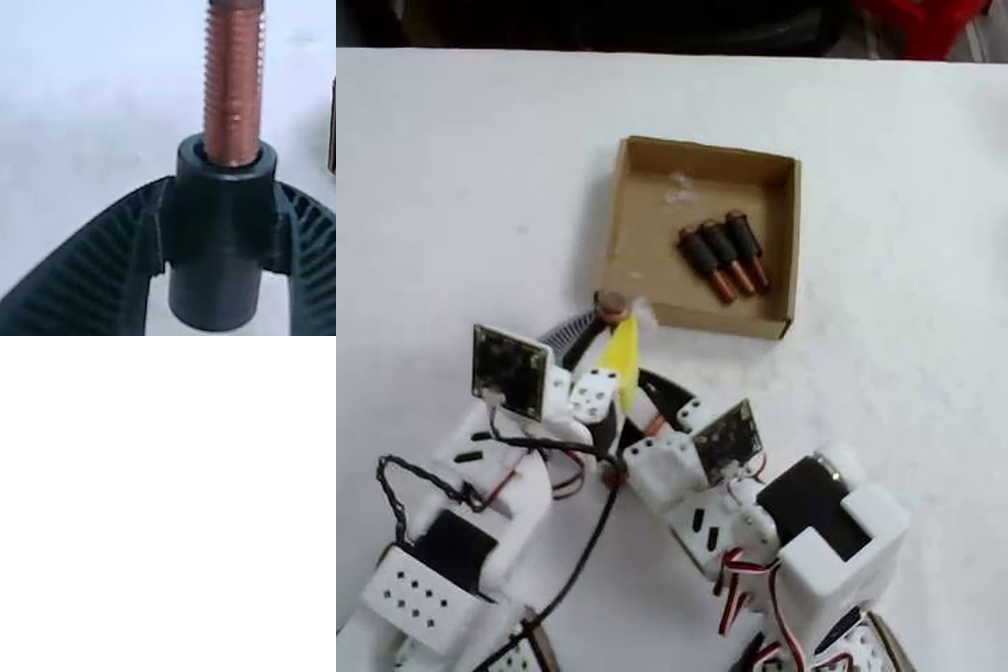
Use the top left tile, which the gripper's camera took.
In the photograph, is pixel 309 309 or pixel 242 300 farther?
pixel 242 300

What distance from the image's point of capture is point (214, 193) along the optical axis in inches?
4.52

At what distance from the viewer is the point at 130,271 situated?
104mm

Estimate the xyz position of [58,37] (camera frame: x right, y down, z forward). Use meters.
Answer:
(-0.059, -0.071, 0.335)

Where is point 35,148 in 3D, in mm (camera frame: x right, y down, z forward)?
(-53, -8, 258)

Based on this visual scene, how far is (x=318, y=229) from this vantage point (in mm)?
112

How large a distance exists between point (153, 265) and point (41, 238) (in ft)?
0.36

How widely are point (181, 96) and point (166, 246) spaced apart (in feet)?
0.52

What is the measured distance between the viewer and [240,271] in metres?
0.12

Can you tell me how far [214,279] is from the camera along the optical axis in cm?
12.5

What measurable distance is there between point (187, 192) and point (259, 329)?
7.3cm

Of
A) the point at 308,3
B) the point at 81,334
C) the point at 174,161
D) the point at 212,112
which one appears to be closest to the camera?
the point at 81,334

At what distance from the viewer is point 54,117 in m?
0.27

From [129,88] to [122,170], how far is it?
60 mm

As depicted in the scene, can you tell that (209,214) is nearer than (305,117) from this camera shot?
Yes

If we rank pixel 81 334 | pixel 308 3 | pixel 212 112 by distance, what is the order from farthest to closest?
pixel 308 3 > pixel 212 112 > pixel 81 334

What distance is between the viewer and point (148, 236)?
0.11 metres

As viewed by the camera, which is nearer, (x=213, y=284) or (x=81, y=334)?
(x=81, y=334)

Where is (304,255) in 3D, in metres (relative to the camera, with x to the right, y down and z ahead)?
(0.024, 0.015, 0.106)

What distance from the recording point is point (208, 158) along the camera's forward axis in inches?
4.65

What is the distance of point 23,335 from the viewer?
0.298 ft

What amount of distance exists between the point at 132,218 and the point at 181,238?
0.48 inches
